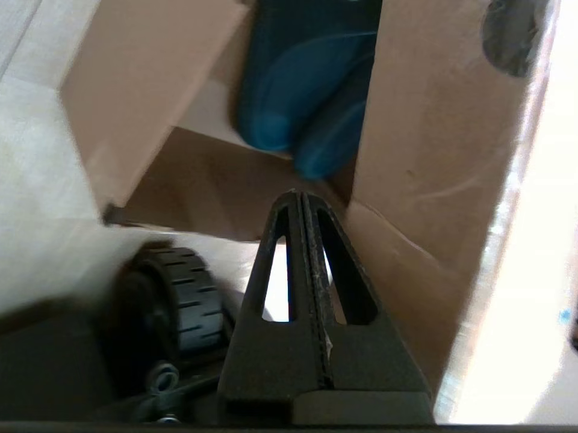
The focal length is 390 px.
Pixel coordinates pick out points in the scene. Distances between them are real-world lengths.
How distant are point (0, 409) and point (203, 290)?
7.25 inches

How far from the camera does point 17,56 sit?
24.6 centimetres

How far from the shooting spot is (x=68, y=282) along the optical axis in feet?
1.219

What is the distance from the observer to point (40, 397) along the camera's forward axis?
299 millimetres

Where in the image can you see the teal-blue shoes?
(301, 90)

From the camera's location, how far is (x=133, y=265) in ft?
1.320

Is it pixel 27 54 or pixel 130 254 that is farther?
pixel 130 254

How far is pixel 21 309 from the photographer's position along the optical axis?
0.359 meters

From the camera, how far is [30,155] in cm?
28.6

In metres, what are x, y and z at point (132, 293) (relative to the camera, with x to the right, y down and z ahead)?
(-0.161, 0.079, 0.386)

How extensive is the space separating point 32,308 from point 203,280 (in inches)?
6.72

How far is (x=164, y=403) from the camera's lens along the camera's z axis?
313mm

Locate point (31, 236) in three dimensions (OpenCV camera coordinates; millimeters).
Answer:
(-223, 17, 321)

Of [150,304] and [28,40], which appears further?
[150,304]

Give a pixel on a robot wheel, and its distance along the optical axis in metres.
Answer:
[181, 300], 0.351 metres

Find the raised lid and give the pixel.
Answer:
(422, 151)

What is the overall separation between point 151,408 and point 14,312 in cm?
17.2

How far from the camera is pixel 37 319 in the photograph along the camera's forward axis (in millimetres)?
375

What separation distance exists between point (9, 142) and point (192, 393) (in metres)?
0.248
